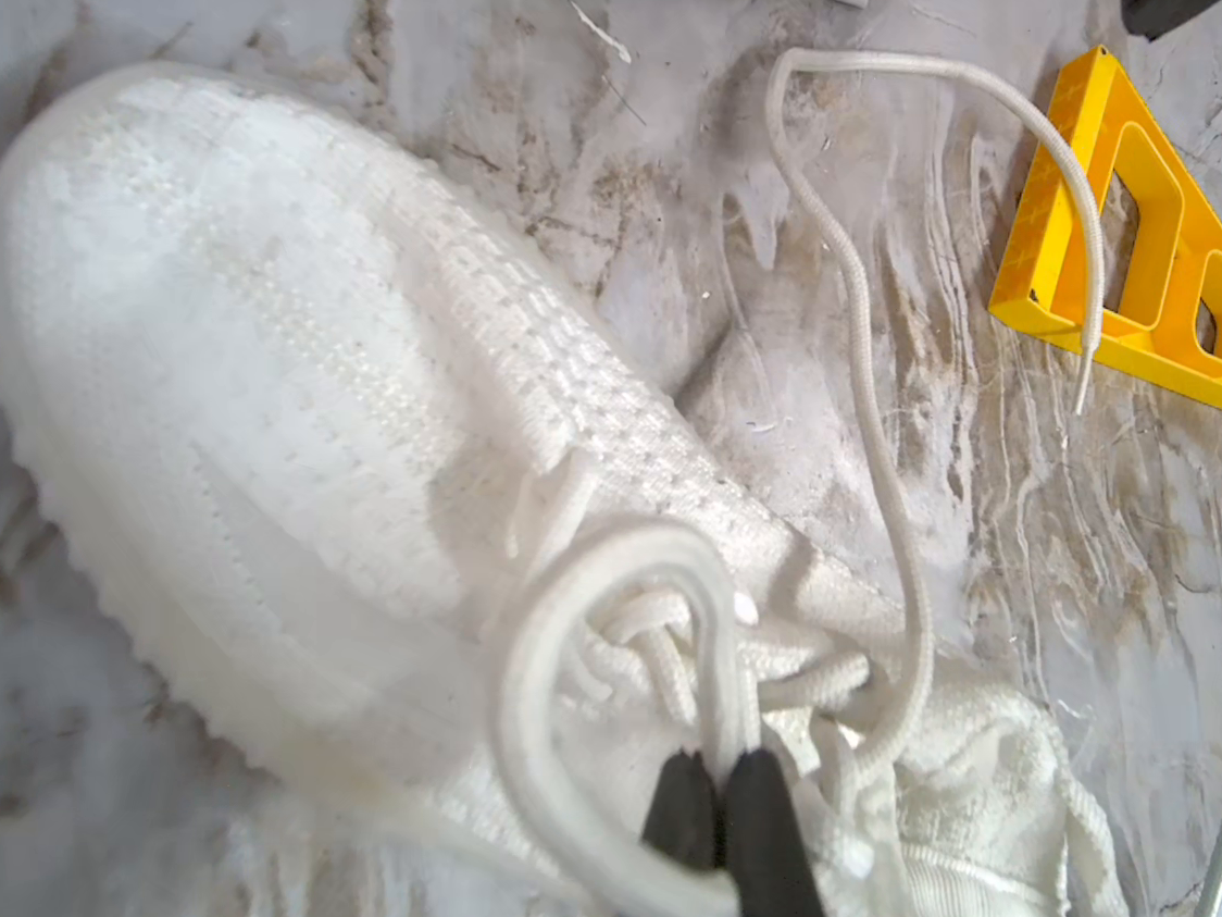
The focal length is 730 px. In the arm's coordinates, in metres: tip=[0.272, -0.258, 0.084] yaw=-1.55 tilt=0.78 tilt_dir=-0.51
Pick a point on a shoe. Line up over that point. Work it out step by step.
Shoe: at (338, 428)
Where the gripper would land: (666, 752)
Error right in the image ~ -0.049 m
Error up in the image ~ 0.045 m
Image right, in the arm's axes = (cos(yaw), sin(yaw)) = (cos(-1.55), sin(-1.55)) = (0.021, -1.000)
Image up, in the arm's axes = (-sin(yaw), cos(yaw)) = (1.000, 0.021)
Move = error right * image right + error up * image up = -0.049 * (0.021, -1.000) + 0.045 * (1.000, 0.021) = (0.044, 0.050) m
New position = tip + move = (0.272, -0.258) + (0.044, 0.050) = (0.316, -0.208) m
Distance to move = sqrt(0.044**2 + 0.050**2) = 0.067 m
Already lined up (within 0.02 m)? 0.067 >= 0.02, so no
